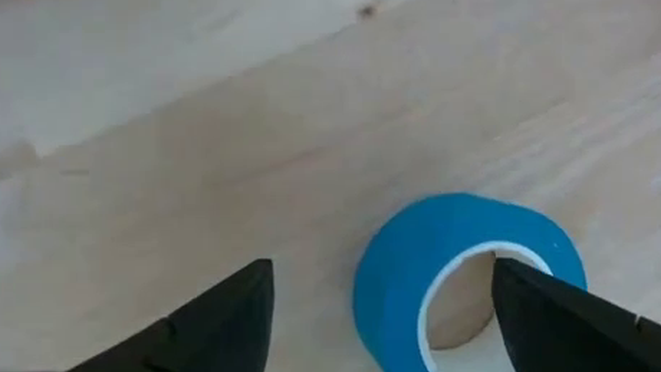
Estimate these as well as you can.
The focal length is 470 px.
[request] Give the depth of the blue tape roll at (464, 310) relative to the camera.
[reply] I'd estimate 14.5 centimeters.
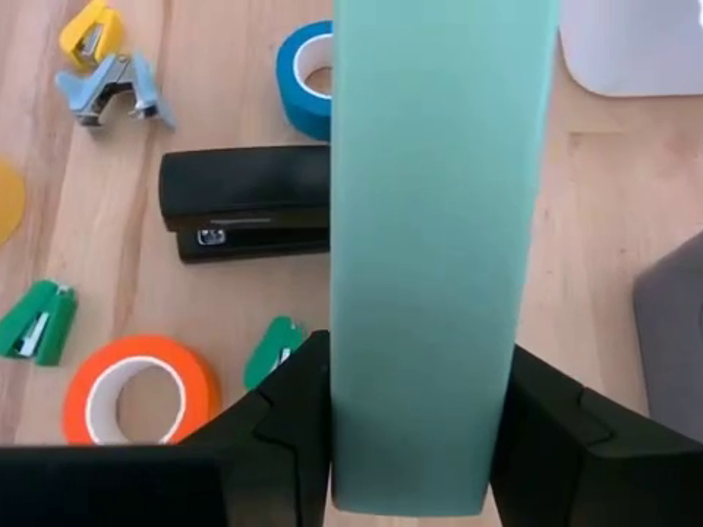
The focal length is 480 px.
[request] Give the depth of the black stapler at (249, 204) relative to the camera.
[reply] I'd estimate 20.0 centimeters.
